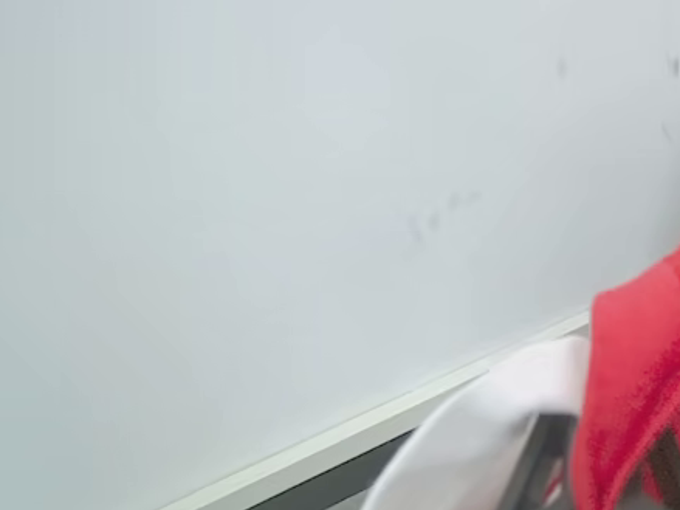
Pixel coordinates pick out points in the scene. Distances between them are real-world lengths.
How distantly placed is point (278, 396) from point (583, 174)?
0.839ft

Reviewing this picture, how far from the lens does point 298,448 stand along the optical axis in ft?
1.785

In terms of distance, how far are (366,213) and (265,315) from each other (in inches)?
3.46

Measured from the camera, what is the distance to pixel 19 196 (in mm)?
425

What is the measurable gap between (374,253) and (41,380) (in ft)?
0.646

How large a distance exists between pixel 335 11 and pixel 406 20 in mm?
38

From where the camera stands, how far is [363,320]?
51.6 cm

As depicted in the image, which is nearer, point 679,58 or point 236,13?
point 236,13

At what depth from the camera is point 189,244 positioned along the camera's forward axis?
0.460m

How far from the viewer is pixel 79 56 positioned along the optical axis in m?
0.405

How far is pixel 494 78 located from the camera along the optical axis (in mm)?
463

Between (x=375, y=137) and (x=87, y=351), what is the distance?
0.200 m

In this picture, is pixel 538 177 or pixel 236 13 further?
pixel 538 177

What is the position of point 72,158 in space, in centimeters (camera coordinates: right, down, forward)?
(-12.1, -4.3, 42.4)

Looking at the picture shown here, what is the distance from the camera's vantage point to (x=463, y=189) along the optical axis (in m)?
0.493

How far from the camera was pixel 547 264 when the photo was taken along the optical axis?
0.541m

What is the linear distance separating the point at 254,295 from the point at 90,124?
0.125 m

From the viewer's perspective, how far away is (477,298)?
1.752ft

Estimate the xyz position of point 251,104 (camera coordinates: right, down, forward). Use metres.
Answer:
(-0.040, -0.076, 0.435)

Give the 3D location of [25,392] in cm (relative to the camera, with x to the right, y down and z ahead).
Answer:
(-16.6, 7.8, 47.1)
